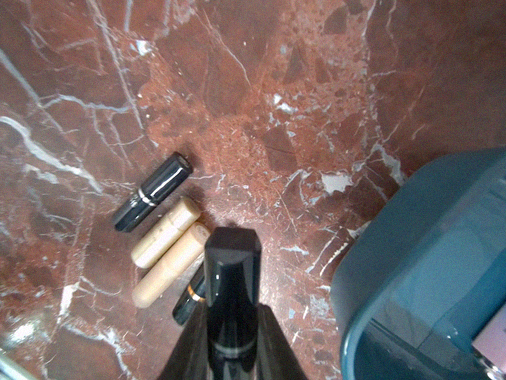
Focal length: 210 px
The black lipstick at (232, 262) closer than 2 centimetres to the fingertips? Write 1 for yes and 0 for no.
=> 0
